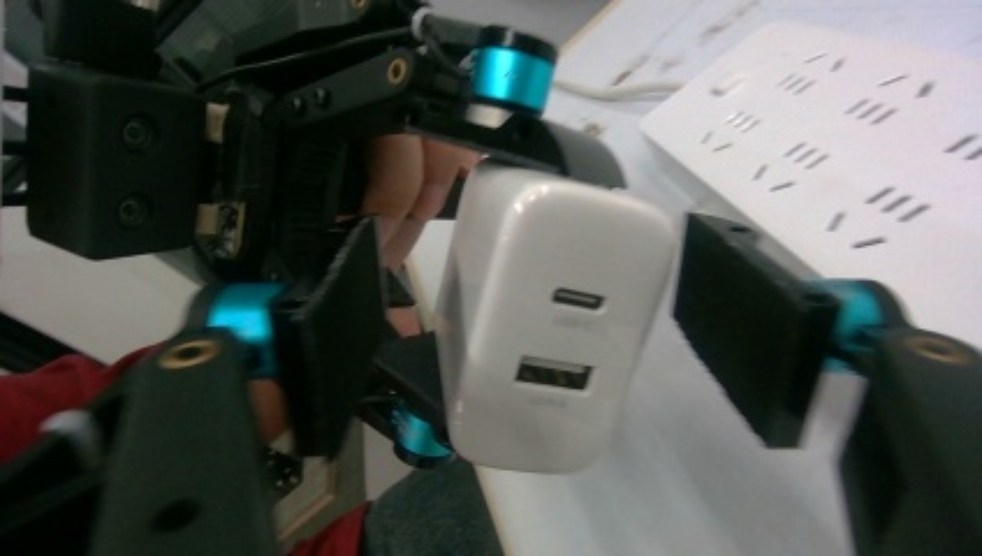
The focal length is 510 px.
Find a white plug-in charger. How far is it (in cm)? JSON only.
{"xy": [561, 258], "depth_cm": 8.6}
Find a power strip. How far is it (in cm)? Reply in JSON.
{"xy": [823, 130], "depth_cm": 18.8}
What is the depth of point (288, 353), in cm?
7.5
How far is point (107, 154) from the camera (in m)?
0.122
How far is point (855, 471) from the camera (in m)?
0.071
